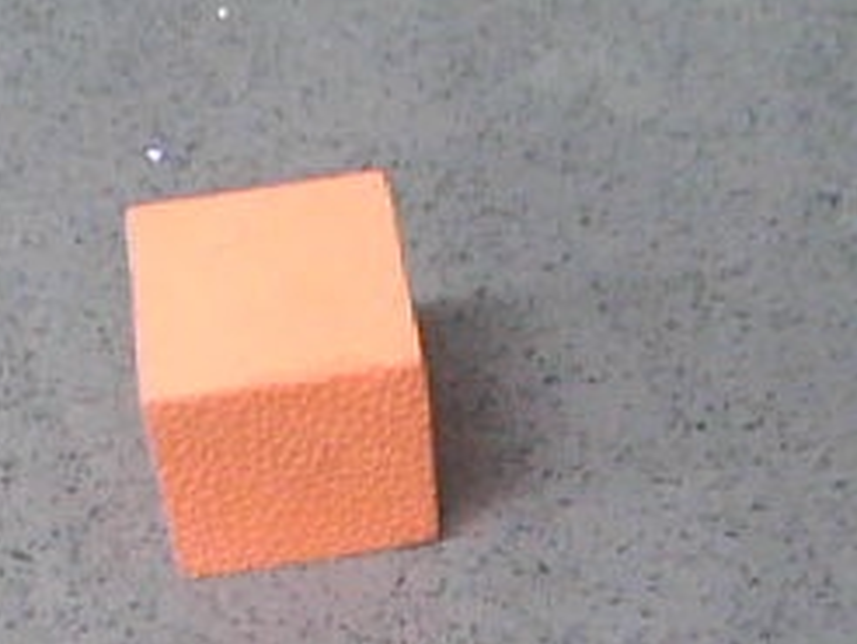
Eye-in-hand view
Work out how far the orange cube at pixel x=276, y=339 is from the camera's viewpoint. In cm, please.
Estimated at 35.1cm.
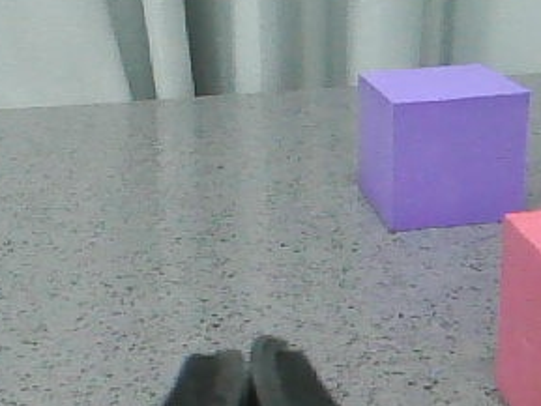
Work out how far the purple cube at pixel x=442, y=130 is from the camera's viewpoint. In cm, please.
Estimated at 39.5cm.
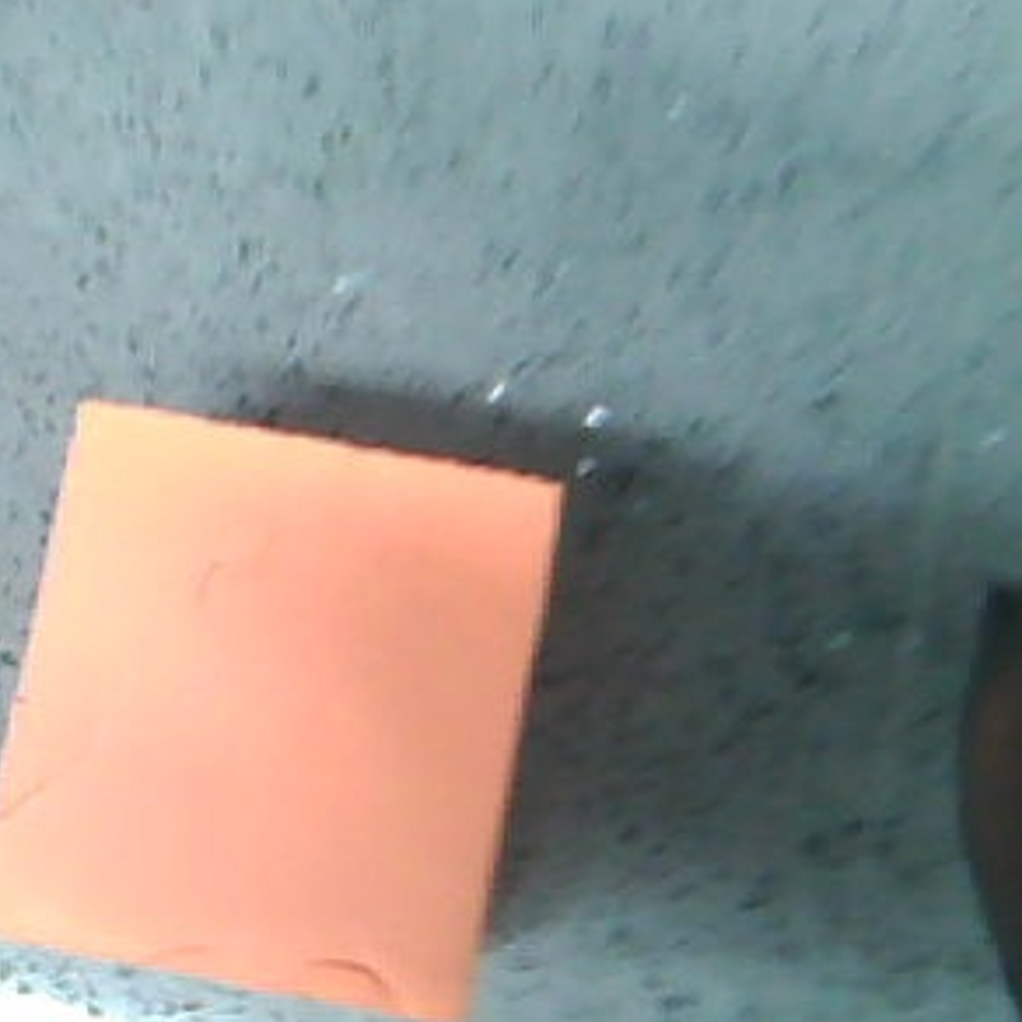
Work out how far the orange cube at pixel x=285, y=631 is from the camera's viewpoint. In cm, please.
Estimated at 19.9cm.
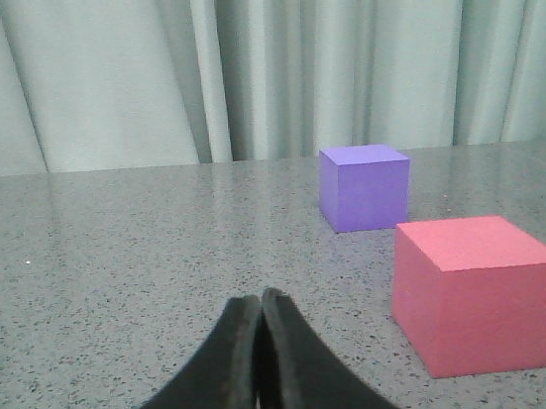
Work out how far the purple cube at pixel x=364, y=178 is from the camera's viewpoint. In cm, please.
Estimated at 39.6cm.
